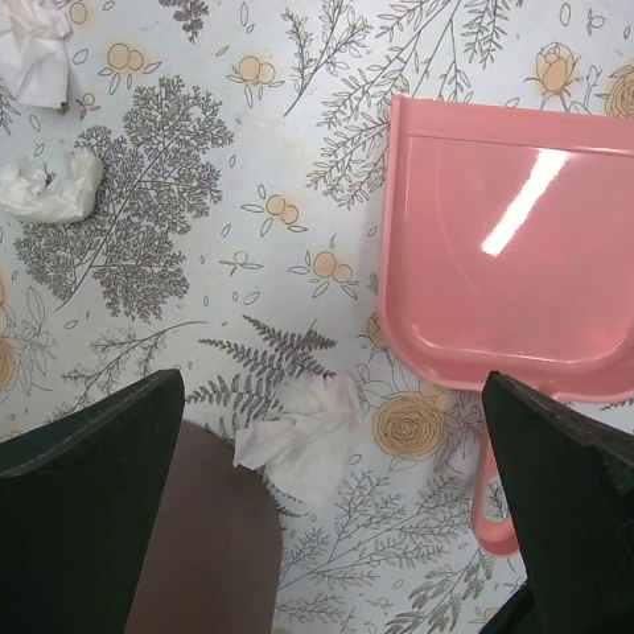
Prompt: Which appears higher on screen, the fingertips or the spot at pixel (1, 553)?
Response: The fingertips.

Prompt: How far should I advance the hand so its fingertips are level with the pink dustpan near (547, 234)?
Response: About 106 millimeters.

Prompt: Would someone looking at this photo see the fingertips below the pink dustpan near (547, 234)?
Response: Yes.

